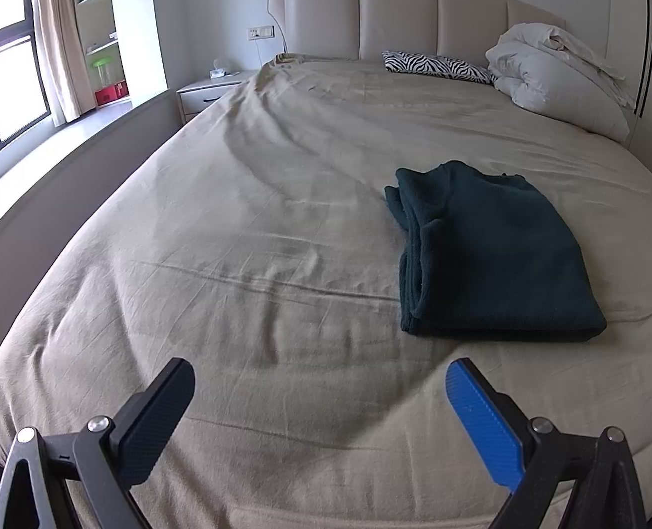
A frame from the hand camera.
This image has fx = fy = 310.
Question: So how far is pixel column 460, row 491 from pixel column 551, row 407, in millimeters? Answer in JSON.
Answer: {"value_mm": 125}

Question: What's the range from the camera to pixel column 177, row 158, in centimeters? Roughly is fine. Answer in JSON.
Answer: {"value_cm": 53}

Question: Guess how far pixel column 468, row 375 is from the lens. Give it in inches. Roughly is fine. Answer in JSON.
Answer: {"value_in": 4}

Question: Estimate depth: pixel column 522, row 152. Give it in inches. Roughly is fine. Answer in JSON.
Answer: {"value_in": 23}

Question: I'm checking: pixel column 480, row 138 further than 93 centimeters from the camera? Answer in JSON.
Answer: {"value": false}

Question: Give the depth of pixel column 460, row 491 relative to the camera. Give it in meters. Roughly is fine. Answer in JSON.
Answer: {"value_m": 0.17}

